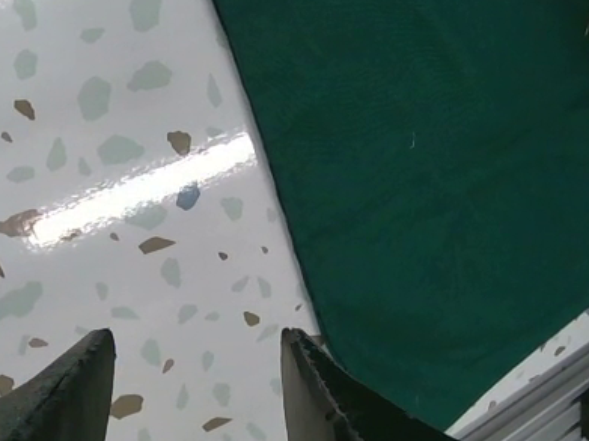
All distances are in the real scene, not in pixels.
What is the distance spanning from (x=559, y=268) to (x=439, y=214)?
0.476 ft

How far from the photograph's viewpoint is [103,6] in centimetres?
24.4

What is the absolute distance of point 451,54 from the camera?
1.153ft

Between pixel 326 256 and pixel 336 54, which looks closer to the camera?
pixel 336 54

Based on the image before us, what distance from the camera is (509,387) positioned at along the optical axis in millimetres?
481

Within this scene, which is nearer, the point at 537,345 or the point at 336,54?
the point at 336,54

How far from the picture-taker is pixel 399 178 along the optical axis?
0.356 metres

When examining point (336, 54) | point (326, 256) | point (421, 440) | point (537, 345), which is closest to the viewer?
point (421, 440)

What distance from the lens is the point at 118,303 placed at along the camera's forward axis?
0.283 meters

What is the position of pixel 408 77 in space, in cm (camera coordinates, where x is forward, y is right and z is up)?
(33.9, 6.3, 8.0)

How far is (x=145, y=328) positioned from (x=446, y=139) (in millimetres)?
210

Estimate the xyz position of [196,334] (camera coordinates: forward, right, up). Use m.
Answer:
(0.312, -0.053, -0.062)

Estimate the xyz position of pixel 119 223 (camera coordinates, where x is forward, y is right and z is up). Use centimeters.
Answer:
(27.3, -8.3, -0.1)

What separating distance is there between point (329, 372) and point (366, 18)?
0.245 m

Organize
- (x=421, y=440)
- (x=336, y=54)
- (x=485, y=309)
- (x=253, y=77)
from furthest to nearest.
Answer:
(x=485, y=309)
(x=336, y=54)
(x=253, y=77)
(x=421, y=440)

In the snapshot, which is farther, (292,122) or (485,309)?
(485,309)

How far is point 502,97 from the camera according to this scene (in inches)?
15.06

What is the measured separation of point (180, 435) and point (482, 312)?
232 mm

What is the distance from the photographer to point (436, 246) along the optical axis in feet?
1.270

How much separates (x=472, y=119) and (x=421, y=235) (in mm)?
77

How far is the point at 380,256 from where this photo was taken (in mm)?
363

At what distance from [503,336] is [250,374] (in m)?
0.213

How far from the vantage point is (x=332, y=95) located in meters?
0.314
